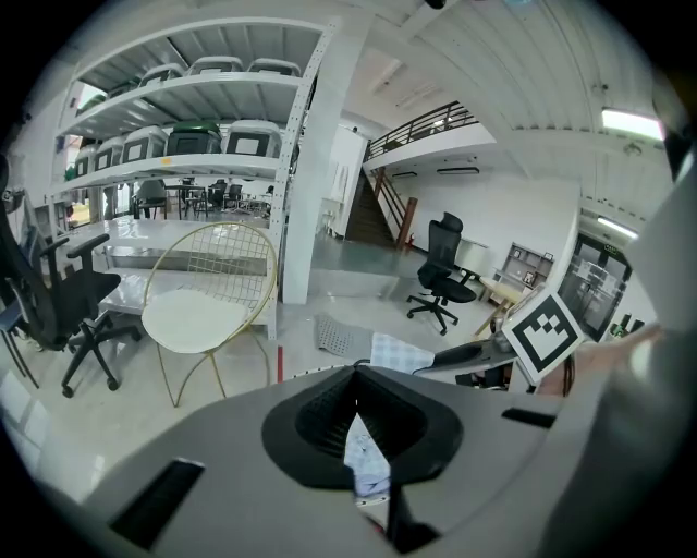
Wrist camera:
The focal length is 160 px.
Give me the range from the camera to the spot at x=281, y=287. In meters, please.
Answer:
1.394 m
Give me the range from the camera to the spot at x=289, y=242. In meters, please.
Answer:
1.189 m
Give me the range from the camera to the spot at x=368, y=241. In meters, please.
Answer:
3.705 m
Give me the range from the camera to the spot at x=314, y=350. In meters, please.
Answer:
1.019 m
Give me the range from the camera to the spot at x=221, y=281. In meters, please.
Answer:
1.167 m
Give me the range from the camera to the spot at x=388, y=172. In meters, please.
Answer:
5.320 m
